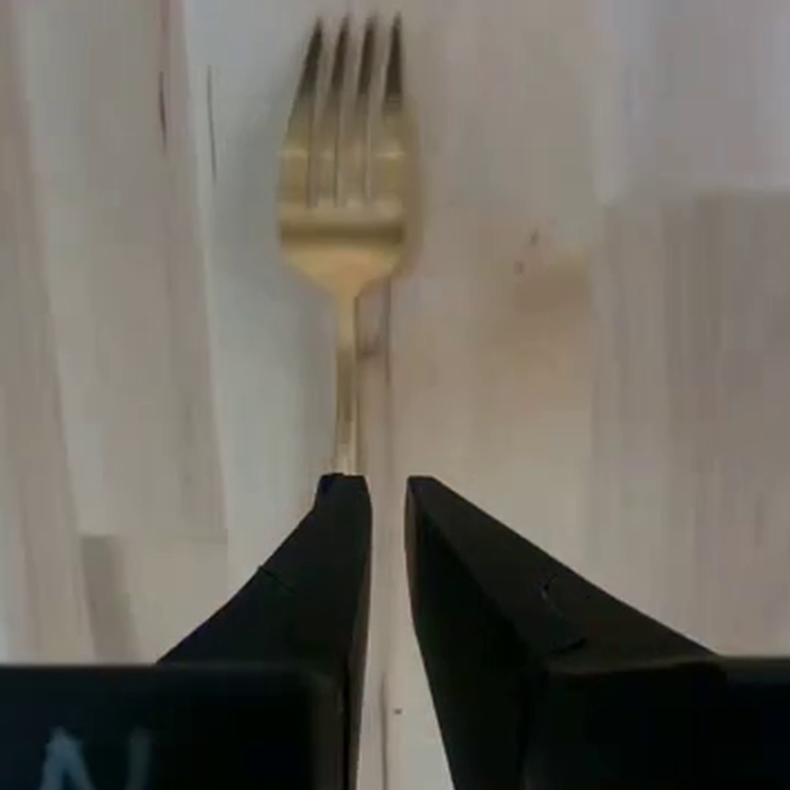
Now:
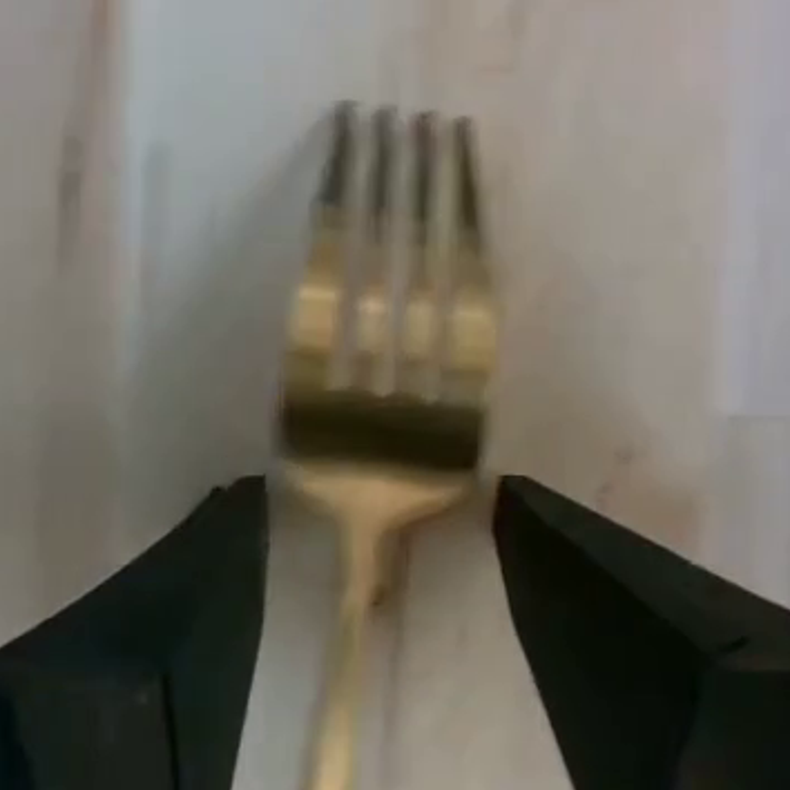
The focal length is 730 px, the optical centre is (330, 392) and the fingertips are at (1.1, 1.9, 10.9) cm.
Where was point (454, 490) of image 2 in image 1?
[394, 259]
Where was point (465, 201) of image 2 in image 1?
[391, 77]
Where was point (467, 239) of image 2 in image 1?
[390, 105]
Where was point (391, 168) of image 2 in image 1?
[345, 59]
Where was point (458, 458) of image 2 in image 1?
[393, 240]
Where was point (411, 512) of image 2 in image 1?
[367, 274]
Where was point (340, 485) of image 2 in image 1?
[322, 259]
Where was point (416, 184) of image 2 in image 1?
[360, 68]
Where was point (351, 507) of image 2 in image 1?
[331, 273]
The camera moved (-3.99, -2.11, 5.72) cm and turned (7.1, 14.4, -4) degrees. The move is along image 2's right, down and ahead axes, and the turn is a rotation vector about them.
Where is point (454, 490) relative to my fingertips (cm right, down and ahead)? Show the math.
Same point in image 1: (394, 259)
Lens distortion: small
Without the rotation = (394, 259) rotated by (-7.1, -14.4, 4) degrees = (216, 349)
Shift in x = 216 − 454 = -238 px
Pixels from centre = 216 − 330 = -114 px
Depth = (focal length × move right − pixels from centre × move ahead) / shift = (730 × (-3.99) − (-114) × 5.72) / (-238) = (-2912.7 − (-652.08)) / (-238) = -2260.62 / (-238) = 9.5 cm
Right of the camera = (x − centre x) × depth / focal length = (454 − 330) × 9.5 / 730 = 1.6 cm
Down from the camera = (y − centre y) × depth / focal length = (490 − 392) × 9.5 / 730 = 1.3 cm
Offset = (right, down, depth) − fingertips = (1.6, 1.3, 9.5) − (1.1, 1.9, 10.9) = (0.5, -0.6, -1.4) cm
Would closing now pinch that exact spot? maybe
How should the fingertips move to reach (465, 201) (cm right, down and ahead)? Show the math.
Same point in image 1: (391, 77)
Lens distortion: small
Without the rotation = (391, 77) rotated by (-7.1, -14.4, 4) degrees = (226, 176)
Shift in x = 226 − 465 = -239 px
Pixels from centre = 226 − 330 = -104 px
Depth = (focal length × move right − pixels from centre × move ahead) / shift = (730 × (-3.99) − (-104) × 5.72) / (-239) = (-2912.7 − (-594.88)) / (-239) = -2317.82 / (-239) = 9.7 cm
Right of the camera = (x − centre x) × depth / focal length = (465 − 330) × 9.7 / 730 = 1.8 cm
Down from the camera = (y − centre y) × depth / focal length = (201 − 392) × 9.7 / 730 = -2.5 cm
Offset = (right, down, depth) − fingertips = (1.8, -2.5, 9.7) − (1.1, 1.9, 10.9) = (0.7, -4.4, -1.2) cm
Would closing now pinch that exact spot? no
